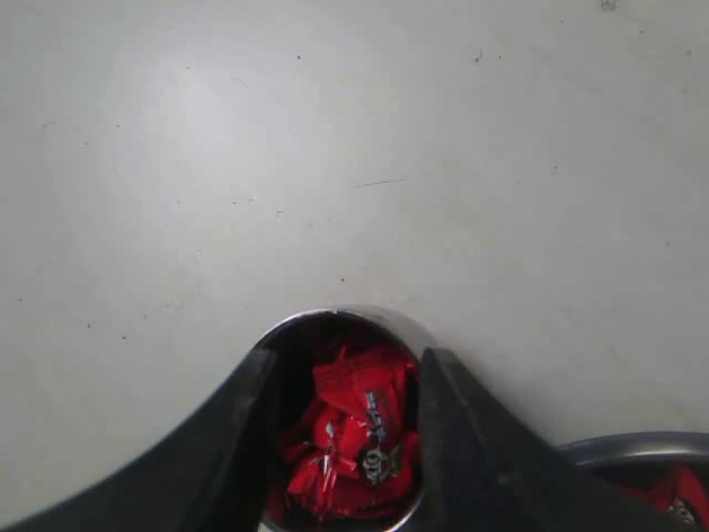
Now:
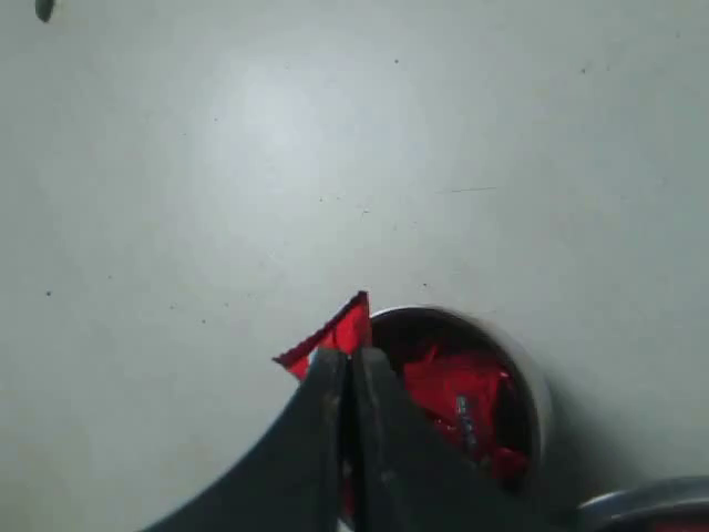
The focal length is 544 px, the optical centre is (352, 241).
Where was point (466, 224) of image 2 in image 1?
[378, 217]
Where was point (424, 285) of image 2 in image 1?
[342, 281]
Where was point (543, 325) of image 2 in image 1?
[455, 309]
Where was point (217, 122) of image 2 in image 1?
[120, 130]
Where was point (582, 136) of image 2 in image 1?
[478, 125]
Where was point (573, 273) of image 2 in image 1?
[478, 257]
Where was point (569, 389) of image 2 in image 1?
[482, 368]
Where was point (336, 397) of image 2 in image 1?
on the gripper
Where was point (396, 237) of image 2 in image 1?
[311, 236]
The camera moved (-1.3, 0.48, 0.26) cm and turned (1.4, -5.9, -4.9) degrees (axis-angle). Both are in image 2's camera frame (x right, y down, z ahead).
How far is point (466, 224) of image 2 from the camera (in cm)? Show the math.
In image 1: (378, 217)
Lens distortion: small
Corrected for the turn = (378, 217) rotated by (-1.4, 5.9, 4.9) degrees = (436, 235)
Parallax in x = 436 − 466 = -30 px
Pixels from centre = 436 − 352 = 84 px
Depth = (focal length × move right − pixels from centre × move ahead) / parallax = (544 × (-1.3) − 84 × 0.26) / (-30) = (-707.2 − 21.84) / (-30) = -729.04 / (-30) = 24.3 cm
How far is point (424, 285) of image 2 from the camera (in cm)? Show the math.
In image 1: (342, 281)
Lens distortion: small
Corrected for the turn = (342, 281) rotated by (-1.4, 5.9, 4.9) degrees = (394, 296)
Parallax in x = 394 − 424 = -30 px
Pixels from centre = 394 − 352 = 42 px
Depth = (focal length × move right − pixels from centre × move ahead) / parallax = (544 × (-1.3) − 42 × 0.26) / (-30) = (-707.2 − 10.92) / (-30) = -718.12 / (-30) = 23.9 cm
